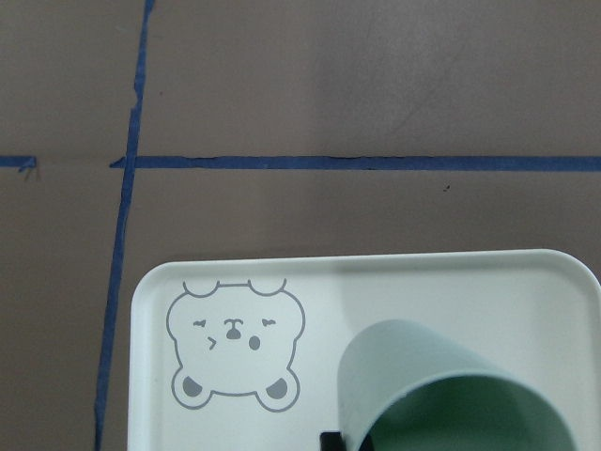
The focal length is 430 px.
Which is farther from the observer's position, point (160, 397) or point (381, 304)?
point (160, 397)

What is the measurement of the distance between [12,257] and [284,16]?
0.962 feet

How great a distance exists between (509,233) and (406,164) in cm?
8.1

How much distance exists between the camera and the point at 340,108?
1.044 ft

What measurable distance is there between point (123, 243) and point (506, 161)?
0.28 meters

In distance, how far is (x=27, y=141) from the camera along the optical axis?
368 millimetres

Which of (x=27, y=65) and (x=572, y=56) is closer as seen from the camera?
(x=572, y=56)

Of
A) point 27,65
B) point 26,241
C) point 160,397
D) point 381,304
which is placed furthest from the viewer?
point 27,65

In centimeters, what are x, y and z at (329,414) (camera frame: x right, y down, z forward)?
(1.8, 12.7, 28.8)

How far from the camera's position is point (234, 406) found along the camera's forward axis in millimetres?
301

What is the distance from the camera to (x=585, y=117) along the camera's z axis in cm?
28.5

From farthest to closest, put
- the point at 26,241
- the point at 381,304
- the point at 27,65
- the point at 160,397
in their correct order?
the point at 27,65, the point at 26,241, the point at 160,397, the point at 381,304

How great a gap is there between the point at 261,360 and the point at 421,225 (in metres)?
0.14

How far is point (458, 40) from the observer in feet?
1.01

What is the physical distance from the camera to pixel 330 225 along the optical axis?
0.31 meters

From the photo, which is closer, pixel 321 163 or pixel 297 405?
pixel 297 405

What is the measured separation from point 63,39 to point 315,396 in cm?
36.0

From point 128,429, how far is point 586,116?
15.17 inches

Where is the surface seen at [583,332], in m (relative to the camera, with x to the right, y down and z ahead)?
(0.172, 0.066, 0.265)

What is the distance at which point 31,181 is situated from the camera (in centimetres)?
36.2

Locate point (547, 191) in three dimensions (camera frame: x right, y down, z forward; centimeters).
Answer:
(16.0, -2.1, 28.3)

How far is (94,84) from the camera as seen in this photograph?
0.36 meters

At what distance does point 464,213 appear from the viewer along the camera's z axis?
0.954 feet
